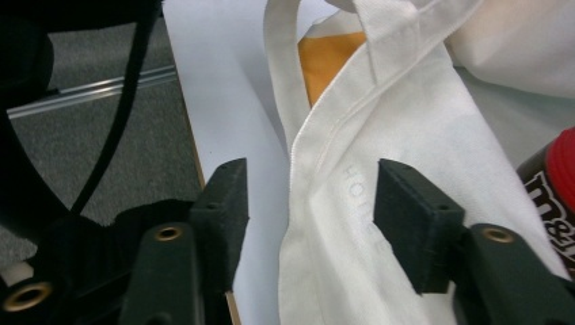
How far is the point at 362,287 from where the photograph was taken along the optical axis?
0.471 feet

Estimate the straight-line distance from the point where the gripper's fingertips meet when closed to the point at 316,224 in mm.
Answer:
53

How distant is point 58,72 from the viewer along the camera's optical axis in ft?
3.676

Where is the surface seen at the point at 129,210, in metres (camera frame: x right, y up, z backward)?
(-0.168, -0.052, -0.313)

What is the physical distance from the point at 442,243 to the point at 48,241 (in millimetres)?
307

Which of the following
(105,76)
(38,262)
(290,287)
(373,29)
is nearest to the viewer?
(373,29)

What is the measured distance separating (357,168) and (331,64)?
79mm

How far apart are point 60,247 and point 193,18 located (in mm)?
236

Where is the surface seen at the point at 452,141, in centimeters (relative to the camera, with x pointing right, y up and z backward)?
(8.1, 1.0, -14.4)

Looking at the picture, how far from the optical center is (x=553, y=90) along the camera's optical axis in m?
0.187

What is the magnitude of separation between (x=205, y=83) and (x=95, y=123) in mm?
974

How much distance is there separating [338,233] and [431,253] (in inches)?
3.37

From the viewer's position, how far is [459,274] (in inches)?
2.70

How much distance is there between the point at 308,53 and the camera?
20.6cm

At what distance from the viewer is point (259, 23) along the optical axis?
278 mm

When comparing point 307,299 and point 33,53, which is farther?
point 33,53

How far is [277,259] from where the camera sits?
0.166 meters

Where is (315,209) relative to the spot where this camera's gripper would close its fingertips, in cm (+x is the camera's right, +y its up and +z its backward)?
(0.6, -1.9, -4.7)

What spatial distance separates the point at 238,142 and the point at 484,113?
0.597ft

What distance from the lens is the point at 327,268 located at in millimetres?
150

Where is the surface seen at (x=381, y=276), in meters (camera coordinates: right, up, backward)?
(0.046, -0.056, -0.144)

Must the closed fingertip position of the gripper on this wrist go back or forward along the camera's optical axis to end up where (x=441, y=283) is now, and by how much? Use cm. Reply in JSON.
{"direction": "back", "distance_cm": 3.7}

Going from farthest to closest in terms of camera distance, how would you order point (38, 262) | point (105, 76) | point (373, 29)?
point (105, 76)
point (38, 262)
point (373, 29)

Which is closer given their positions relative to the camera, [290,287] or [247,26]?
[290,287]

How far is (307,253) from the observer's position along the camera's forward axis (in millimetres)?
157

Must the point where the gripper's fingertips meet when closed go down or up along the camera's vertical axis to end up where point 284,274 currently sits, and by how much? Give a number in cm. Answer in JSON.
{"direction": "down", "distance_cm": 5.2}

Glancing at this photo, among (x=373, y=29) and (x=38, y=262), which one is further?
(x=38, y=262)
